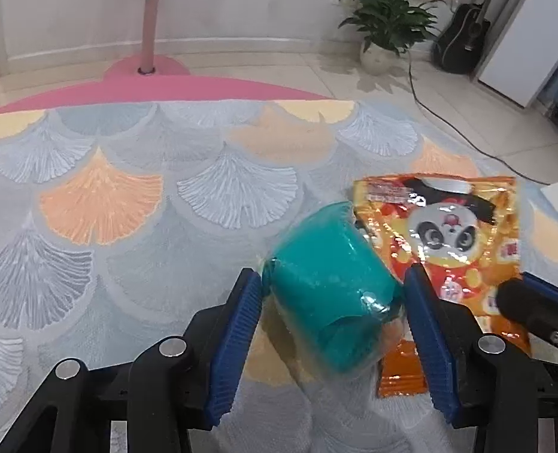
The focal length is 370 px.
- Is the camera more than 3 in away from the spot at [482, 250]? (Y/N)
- Y
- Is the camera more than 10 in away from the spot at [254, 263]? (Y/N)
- N
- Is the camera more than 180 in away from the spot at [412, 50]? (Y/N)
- N
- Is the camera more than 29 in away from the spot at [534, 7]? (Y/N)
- Y
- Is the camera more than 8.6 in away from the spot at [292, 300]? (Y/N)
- N
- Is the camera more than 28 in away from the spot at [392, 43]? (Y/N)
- Y
